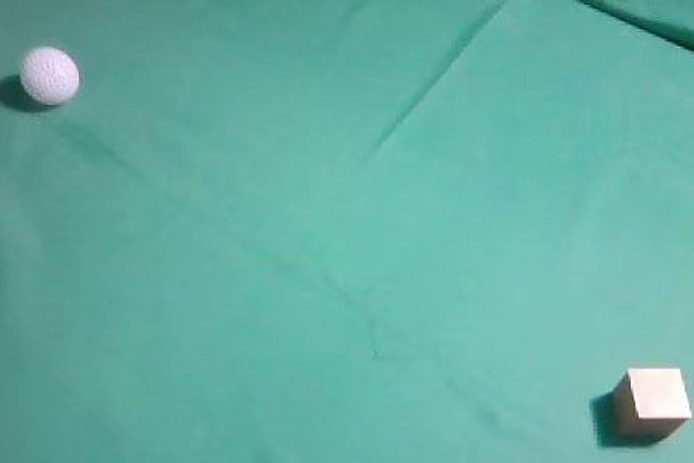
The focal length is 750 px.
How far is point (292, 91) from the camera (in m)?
0.602
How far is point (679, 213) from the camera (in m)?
0.535
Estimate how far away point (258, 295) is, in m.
0.503
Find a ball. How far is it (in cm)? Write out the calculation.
Position in the image: (50, 74)
Edge pixels: (50, 47), (50, 105)
Size in the image = 105 - 47 = 58 px
True size ≈ 4.3 cm
Depth = focal length × true size / size in the image = 750 × 4.3 / 58 = 55.6 cm
